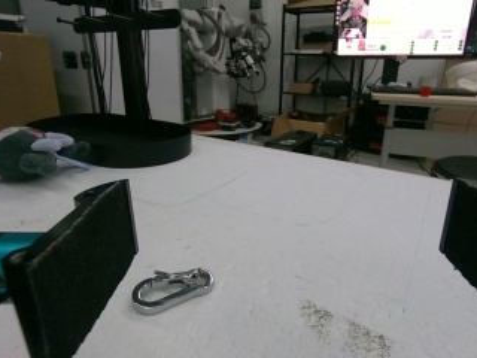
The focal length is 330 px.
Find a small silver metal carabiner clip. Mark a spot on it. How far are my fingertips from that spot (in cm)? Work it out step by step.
Where the fingertips would meet: pixel (278, 197), depth: about 11.2 cm
Small silver metal carabiner clip: pixel (172, 290), depth: about 19.9 cm
Forward = object depth - fingertip depth = 19.9 - 11.2 = 8.7 cm
Right of the fingertips: about -5.9 cm
Down from the fingertips: about 6.2 cm
Straight-line distance = sqrt(forward^2 + right^2 + down^2) = sqrt(8.7^2 + (-5.9)^2 + 6.2^2) = 12.2 cm
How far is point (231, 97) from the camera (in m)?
3.631
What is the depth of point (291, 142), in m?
1.739
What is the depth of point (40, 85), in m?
1.822
